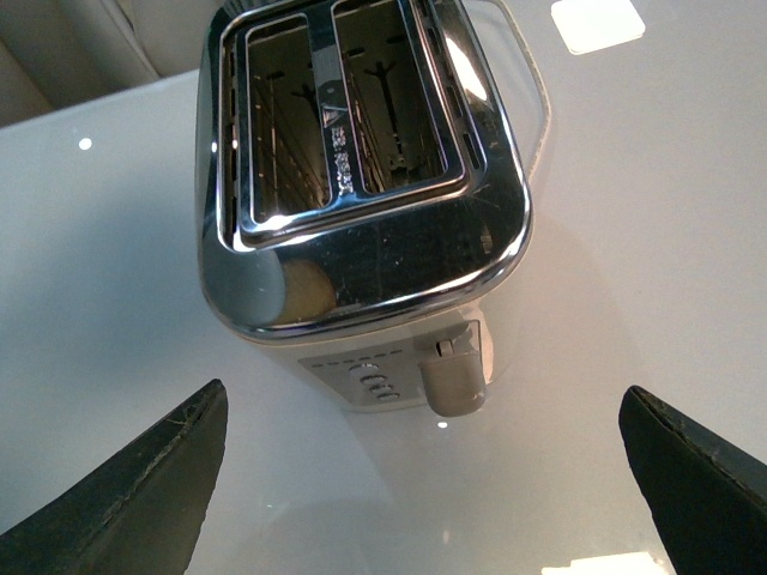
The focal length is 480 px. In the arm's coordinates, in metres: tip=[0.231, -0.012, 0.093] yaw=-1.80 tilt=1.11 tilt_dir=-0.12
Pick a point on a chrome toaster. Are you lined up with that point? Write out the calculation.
Chrome toaster: at (360, 238)
Spot straight below the gripper: (475, 534)
Gap right in the image ≈ -0.030 m
Gap up in the image ≈ 0.090 m
Image right, in the arm's axes = (cos(yaw), sin(yaw)) = (cos(-1.80), sin(-1.80)) = (-0.227, -0.974)
Image up, in the arm's axes = (-sin(yaw), cos(yaw)) = (0.974, -0.227)
Move = gap right × image right + gap up × image up = -0.030 × (-0.227, -0.974) + 0.090 × (0.974, -0.227) = (0.094, 0.009) m
Goal = tip + move = (0.231, -0.012) + (0.094, 0.009) = (0.325, -0.003) m
Length of the move = √(0.094² + 0.009²) = 0.094 m
Lined up (within 0.02 m)? 0.094 ≥ 0.02, so no
